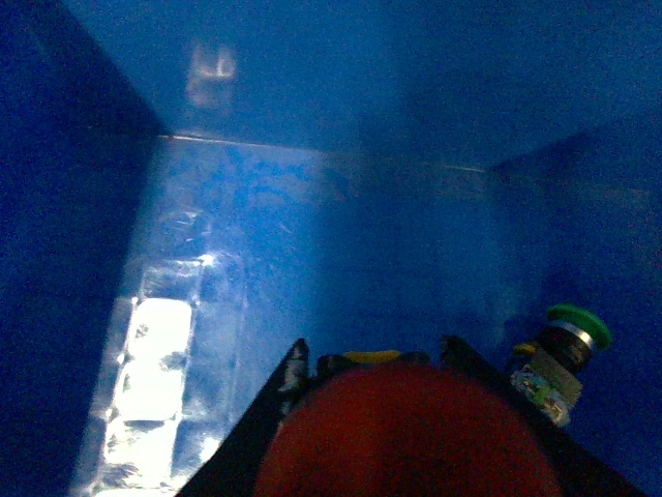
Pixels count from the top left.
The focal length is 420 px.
Operator: What's the as-the-crow-flies distance from the spot at pixel column 454, row 171 to the red button at column 409, row 436? Use cm. Format: JSON
Robot: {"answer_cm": 25.4}
Operator: Camera distance of the spot at pixel column 347, row 164? Use cm. Format: JSON
Robot: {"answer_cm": 27.4}
Operator: Q: distance between the spot at pixel column 384, row 155 and the spot at pixel column 347, row 164? Use cm. Format: JSON
Robot: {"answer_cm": 2.5}
Operator: Of the spot at pixel column 251, row 192 and the spot at pixel column 337, row 442, is the latter farther from the camera? Format: JSON
Robot: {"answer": false}
Operator: For this image, determine the depth of the red button at column 409, row 436. Use cm. Format: JSON
Robot: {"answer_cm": 5.8}
Operator: Give me the depth of the spot at pixel column 384, row 155. Use cm. Format: JSON
Robot: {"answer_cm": 27.5}
Operator: What distance separates the spot at pixel column 454, row 171 from the camera? Use cm. Format: JSON
Robot: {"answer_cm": 28.8}
